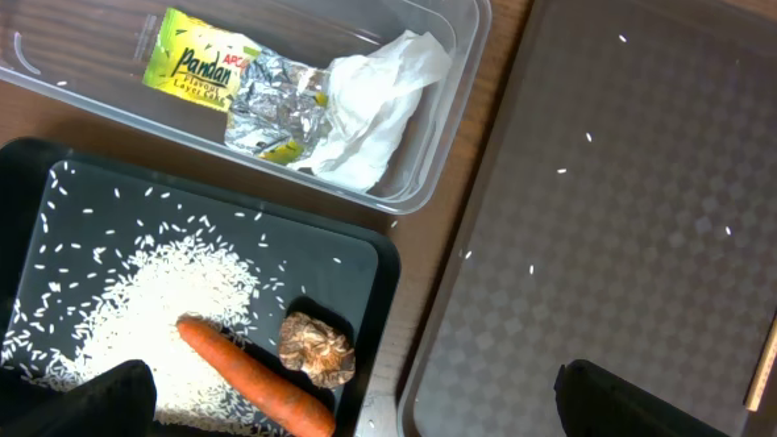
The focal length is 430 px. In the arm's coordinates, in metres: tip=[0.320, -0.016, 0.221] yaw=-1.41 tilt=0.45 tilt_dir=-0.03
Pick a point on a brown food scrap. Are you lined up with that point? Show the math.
Brown food scrap: at (316, 350)
Going straight down, the gripper lands at: (330, 271)
Gap right in the image ≈ -0.011 m
Gap up in the image ≈ -0.054 m
Image right, in the arm's axes = (cos(yaw), sin(yaw)) = (cos(-1.41), sin(-1.41)) = (0.160, -0.987)
Image up, in the arm's axes = (-sin(yaw), cos(yaw)) = (0.987, 0.160)
Move = gap right × image right + gap up × image up = -0.011 × (0.160, -0.987) + (-0.054) × (0.987, 0.160) = (-0.055, 0.002) m
Target = tip + move = (0.320, -0.016) + (-0.055, 0.002) = (0.265, -0.014) m
Length of the move = √((-0.055)² + 0.002²) = 0.055 m
Lined up (within 0.02 m)? 0.055 ≥ 0.02, so no
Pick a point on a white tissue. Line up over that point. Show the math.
White tissue: at (377, 80)
Going straight down, the gripper lands at: (330, 271)
Gap right in the image ≈ 0.028 m
Gap up in the image ≈ 0.131 m
Image right, in the arm's axes = (cos(yaw), sin(yaw)) = (cos(-1.41), sin(-1.41)) = (0.160, -0.987)
Image up, in the arm's axes = (-sin(yaw), cos(yaw)) = (0.987, 0.160)
Move = gap right × image right + gap up × image up = 0.028 × (0.160, -0.987) + 0.131 × (0.987, 0.160) = (0.134, -0.007) m
Target = tip + move = (0.320, -0.016) + (0.134, -0.007) = (0.454, -0.023) m
Length of the move = √(0.134² + (-0.007)²) = 0.134 m
Lined up already (within 0.02 m)? 0.134 ≥ 0.02, so no
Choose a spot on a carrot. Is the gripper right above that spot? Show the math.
Carrot: at (281, 400)
Going straight down, the gripper lands at: (330, 271)
Gap right in the image ≈ -0.035 m
Gap up in the image ≈ -0.089 m
Image right, in the arm's axes = (cos(yaw), sin(yaw)) = (cos(-1.41), sin(-1.41)) = (0.160, -0.987)
Image up, in the arm's axes = (-sin(yaw), cos(yaw)) = (0.987, 0.160)
Move = gap right × image right + gap up × image up = -0.035 × (0.160, -0.987) + (-0.089) × (0.987, 0.160) = (-0.093, 0.020) m
Target = tip + move = (0.320, -0.016) + (-0.093, 0.020) = (0.227, 0.004) m
Length of the move = √((-0.093)² + 0.020²) = 0.095 m
Lined up (within 0.02 m)? 0.095 ≥ 0.02, so no
